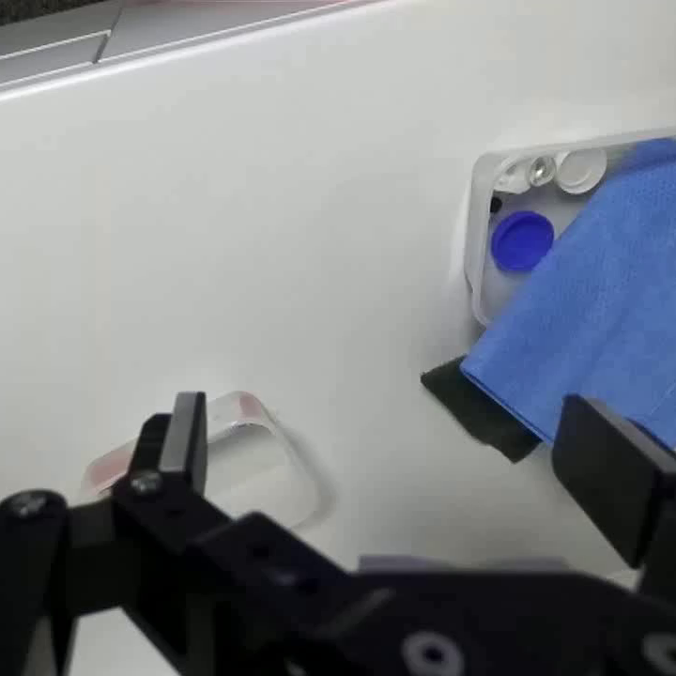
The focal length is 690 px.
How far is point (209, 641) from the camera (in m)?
0.098
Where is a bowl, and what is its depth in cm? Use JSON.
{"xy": [480, 216], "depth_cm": 42.0}
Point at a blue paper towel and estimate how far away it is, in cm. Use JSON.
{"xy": [655, 291], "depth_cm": 40.6}
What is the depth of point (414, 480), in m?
0.550
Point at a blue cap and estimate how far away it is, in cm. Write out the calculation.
Position in the image: (523, 240)
Endpoints: (496, 266), (545, 217)
Size in the image = √((545 - 496)² + (266 - 217)²) = 69 px
Physical size ≈ 4.1 cm
Distance from the camera = focal length · physical size / size in the image = 690 · 4.1 / 69 = 41.0 cm
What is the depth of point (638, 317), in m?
0.407
